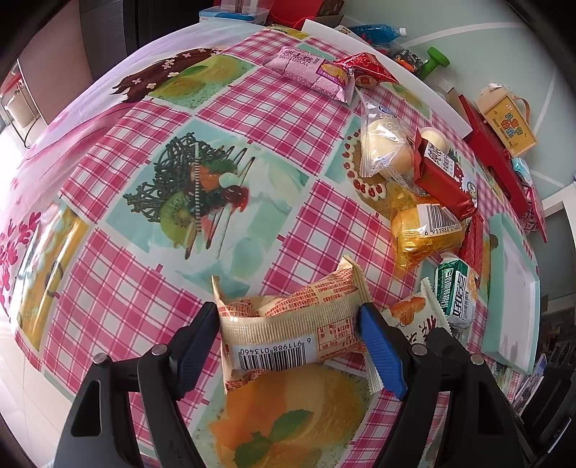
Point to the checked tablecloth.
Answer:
(144, 288)

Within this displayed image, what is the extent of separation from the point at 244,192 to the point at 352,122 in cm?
15.8

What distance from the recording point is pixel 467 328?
0.160 m

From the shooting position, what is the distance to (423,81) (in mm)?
440

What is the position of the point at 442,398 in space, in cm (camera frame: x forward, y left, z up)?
(15.4, -17.0, -16.5)

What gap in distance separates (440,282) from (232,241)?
196 millimetres

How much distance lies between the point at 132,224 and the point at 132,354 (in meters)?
0.090

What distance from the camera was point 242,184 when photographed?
15.8 cm

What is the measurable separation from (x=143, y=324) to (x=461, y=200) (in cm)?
25.4

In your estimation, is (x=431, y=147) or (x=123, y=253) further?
(x=431, y=147)

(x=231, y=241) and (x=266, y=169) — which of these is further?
(x=266, y=169)

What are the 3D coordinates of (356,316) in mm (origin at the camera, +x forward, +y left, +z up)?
(115, -38, -38)

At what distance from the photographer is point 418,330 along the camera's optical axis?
5.54 inches

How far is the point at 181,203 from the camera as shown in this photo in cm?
14.2

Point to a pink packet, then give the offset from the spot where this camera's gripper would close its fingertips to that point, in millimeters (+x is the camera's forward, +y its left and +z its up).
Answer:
(313, 70), offset (55, -29, 230)

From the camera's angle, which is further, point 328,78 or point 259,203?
point 328,78

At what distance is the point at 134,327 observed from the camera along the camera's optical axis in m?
0.112

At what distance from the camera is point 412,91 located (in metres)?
0.305

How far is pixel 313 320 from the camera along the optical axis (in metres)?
0.105

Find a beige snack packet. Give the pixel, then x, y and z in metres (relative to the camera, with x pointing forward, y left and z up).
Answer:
[288,324], at (0.101, -0.001, -0.037)
